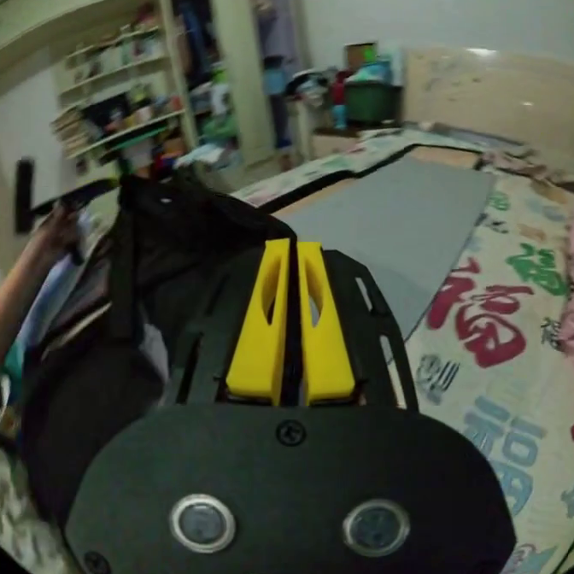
### What's the camera depth reading for the point at (483,321)? In mm, please.
~522 mm

### What's the camera depth reading for the point at (102,116)? In mm, please.
~2570 mm

### What's the camera depth reading for the point at (454,319)? In mm, please.
~552 mm

### What's the camera depth reading for the point at (330,35)? In mm, please.
~2538 mm

### What's the camera depth reading for the point at (440,338)? In mm, please.
~529 mm

